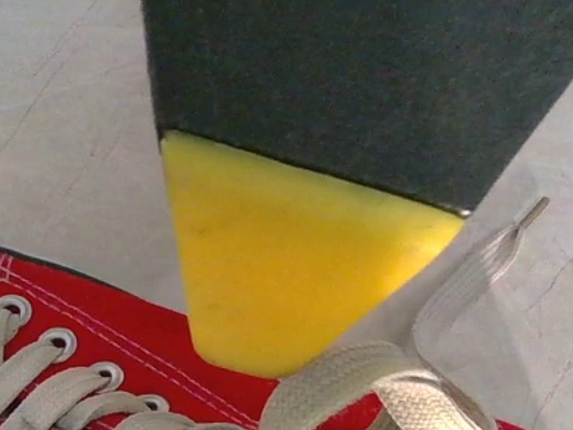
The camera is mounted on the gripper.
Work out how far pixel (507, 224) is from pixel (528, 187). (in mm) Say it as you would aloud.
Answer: nineteen millimetres
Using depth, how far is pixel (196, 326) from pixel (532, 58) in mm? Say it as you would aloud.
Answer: fifty-one millimetres
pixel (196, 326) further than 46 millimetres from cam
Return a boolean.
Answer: true
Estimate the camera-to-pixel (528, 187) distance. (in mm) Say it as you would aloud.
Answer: two hundred twenty-two millimetres
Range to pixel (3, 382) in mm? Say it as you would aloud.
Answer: one hundred thirty-one millimetres
